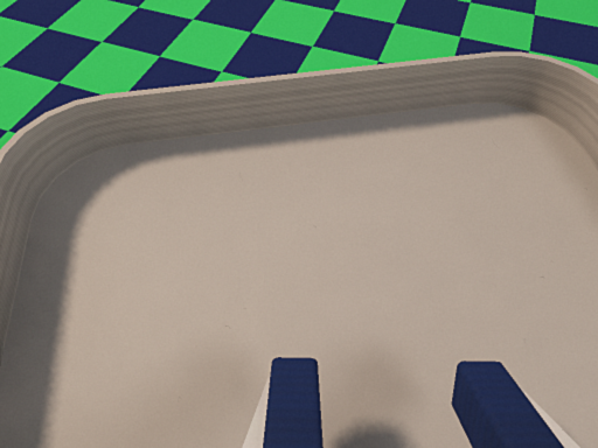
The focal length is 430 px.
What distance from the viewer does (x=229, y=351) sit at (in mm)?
109

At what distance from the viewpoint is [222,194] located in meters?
0.137

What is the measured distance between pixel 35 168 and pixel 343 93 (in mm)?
100

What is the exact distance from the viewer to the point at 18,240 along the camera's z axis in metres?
0.123

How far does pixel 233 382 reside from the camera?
105mm

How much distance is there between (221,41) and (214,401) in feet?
0.485

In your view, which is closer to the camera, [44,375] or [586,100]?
[44,375]

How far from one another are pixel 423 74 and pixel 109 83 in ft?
0.394

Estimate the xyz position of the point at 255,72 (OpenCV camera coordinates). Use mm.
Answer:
(-18, -61, 175)

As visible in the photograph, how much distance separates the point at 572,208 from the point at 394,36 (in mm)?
103

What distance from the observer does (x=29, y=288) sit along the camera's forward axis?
0.119 meters

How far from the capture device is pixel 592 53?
0.181 m

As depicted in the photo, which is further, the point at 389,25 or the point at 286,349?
the point at 389,25

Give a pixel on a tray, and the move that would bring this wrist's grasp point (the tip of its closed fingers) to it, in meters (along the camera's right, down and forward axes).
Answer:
(301,253), offset (-0.016, -0.023, 0.038)

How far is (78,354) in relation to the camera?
109 mm

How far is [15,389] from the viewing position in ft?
0.343

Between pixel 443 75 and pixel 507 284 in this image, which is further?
pixel 443 75

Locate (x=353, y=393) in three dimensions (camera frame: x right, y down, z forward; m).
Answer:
(0.013, 0.041, 0.104)
